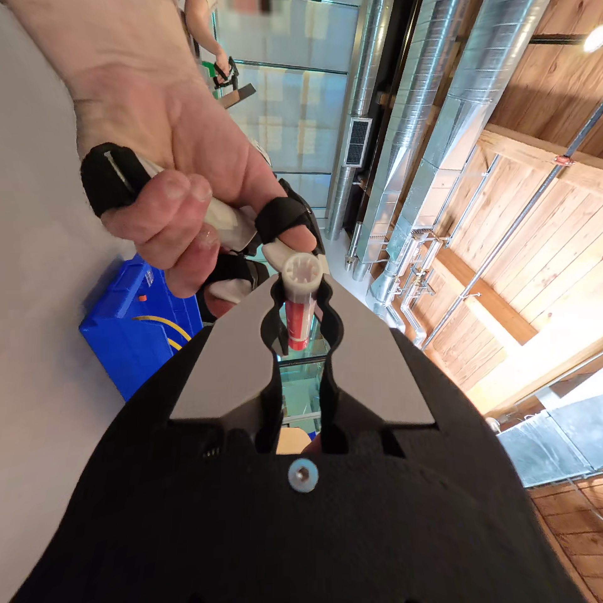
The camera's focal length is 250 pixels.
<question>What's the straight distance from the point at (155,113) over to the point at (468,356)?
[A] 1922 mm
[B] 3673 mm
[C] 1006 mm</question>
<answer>[B]</answer>
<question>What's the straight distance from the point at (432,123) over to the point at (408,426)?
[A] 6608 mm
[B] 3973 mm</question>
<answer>[B]</answer>
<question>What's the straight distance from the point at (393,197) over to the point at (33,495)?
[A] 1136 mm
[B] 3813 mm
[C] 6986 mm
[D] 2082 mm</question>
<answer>[B]</answer>
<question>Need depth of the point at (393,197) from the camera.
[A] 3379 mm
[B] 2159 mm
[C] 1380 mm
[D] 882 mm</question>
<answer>[A]</answer>
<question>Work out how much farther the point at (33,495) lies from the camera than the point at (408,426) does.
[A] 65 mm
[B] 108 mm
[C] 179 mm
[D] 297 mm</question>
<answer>[C]</answer>
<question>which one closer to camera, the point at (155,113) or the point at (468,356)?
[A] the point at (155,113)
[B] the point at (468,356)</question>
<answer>[A]</answer>
